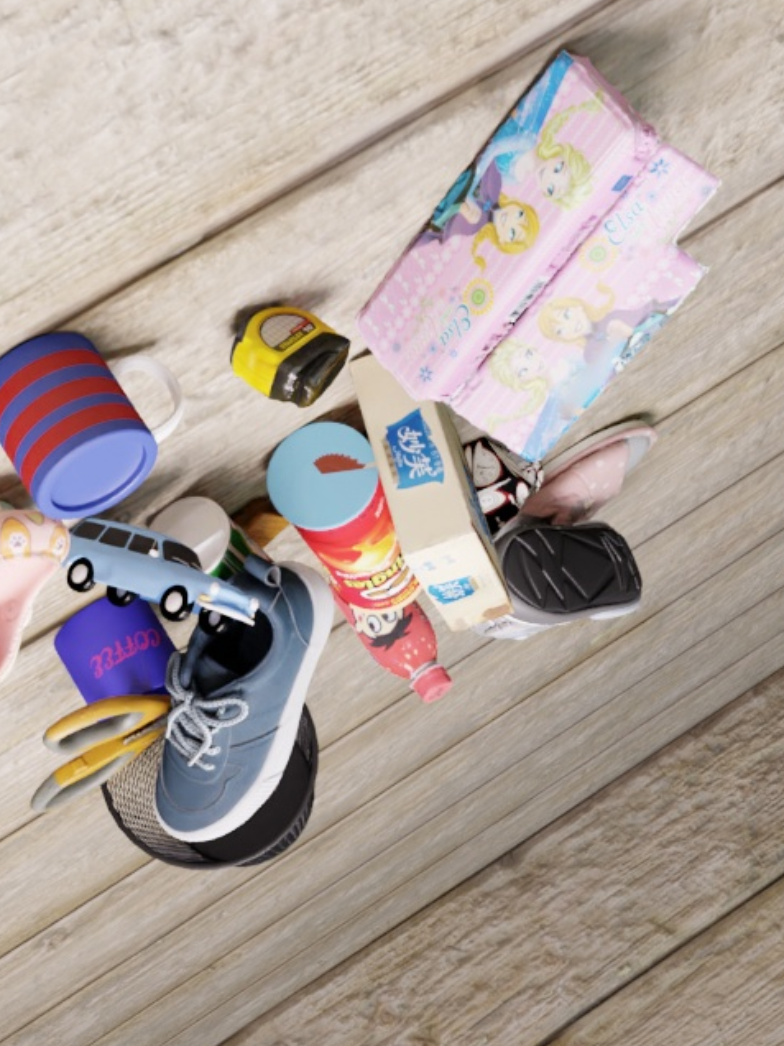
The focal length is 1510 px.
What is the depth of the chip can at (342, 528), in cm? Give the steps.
Edges: (306, 424), (368, 611)
Actual size parallel to the image plane ≈ 15.3 cm
Size in pixels = √((368 - 306)² + (611 - 424)²) = 197 px
Distance = focal length × actual size / size in pixels = 1510 × 15.3 / 197 = 117.3 cm
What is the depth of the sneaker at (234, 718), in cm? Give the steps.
Edges: (274, 561), (194, 843)
Actual size parallel to the image plane ≈ 20.4 cm
Size in pixels = √((274 - 194)² + (843 - 561)²) = 293 px
Distance = focal length × actual size / size in pixels = 1510 × 20.4 / 293 = 105.1 cm
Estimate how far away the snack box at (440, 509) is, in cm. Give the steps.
Edges: (372, 355), (458, 631)
Actual size parallel to the image plane ≈ 21.3 cm
Size in pixels = √((458 - 372)² + (631 - 355)²) = 289 px
Distance = focal length × actual size / size in pixels = 1510 × 21.3 / 289 = 111.3 cm
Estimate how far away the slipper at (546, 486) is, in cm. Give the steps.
Edges: (461, 459), (655, 437)
Actual size parallel to the image plane ≈ 18.7 cm
Size in pixels = √((655 - 461)² + (459 - 437)²) = 195 px
Distance = focal length × actual size / size in pixels = 1510 × 18.7 / 195 = 144.8 cm
